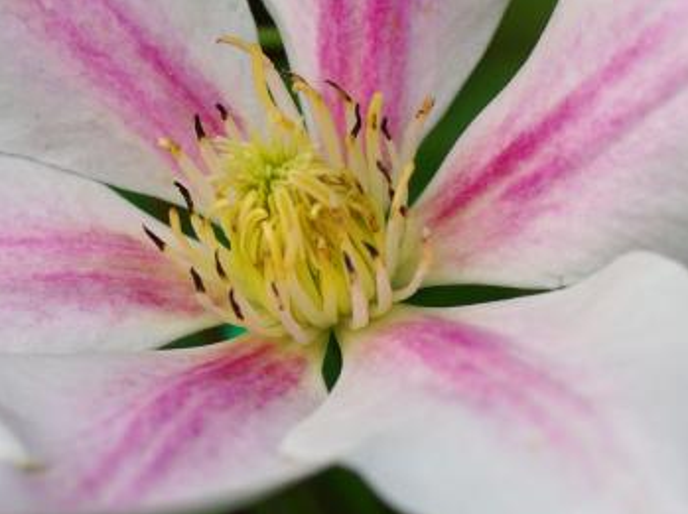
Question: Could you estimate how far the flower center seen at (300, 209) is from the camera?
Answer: 280 mm.

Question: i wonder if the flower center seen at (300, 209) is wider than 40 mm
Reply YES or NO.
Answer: NO.

